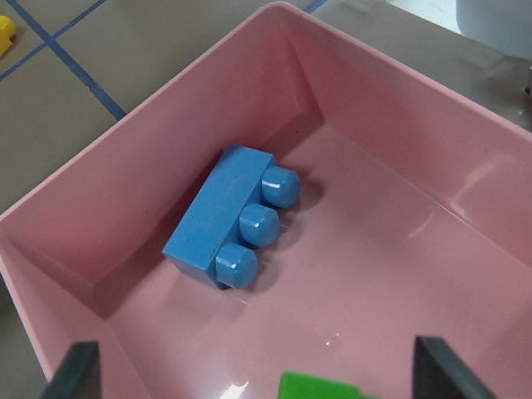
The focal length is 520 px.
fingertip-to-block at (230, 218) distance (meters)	0.189
